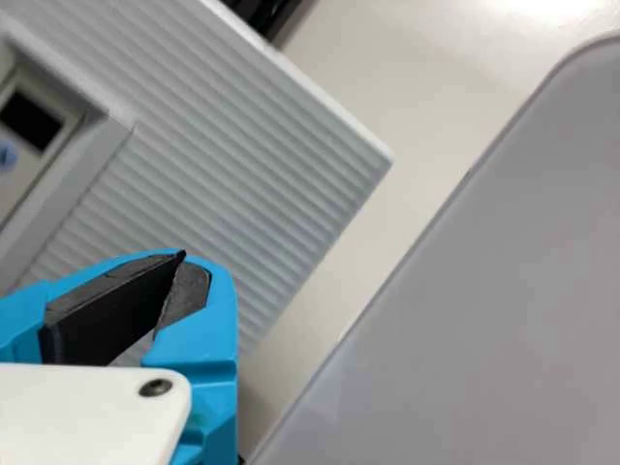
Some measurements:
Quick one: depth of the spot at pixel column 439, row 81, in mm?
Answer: 441 mm
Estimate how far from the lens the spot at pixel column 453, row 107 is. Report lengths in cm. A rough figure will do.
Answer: 43 cm
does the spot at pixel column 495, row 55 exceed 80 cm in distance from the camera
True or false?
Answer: false
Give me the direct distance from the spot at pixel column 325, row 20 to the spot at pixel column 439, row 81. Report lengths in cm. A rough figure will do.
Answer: 14 cm
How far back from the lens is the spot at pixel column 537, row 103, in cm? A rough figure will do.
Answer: 15 cm
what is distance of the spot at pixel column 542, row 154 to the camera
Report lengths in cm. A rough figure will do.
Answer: 15 cm
